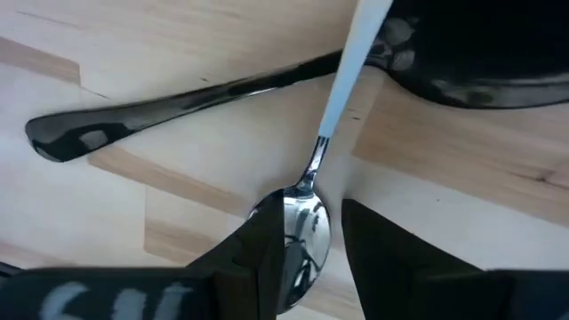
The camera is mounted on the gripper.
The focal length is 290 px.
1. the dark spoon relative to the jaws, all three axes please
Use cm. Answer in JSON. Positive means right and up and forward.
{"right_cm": 3.5, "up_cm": 5.6, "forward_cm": -2.0}
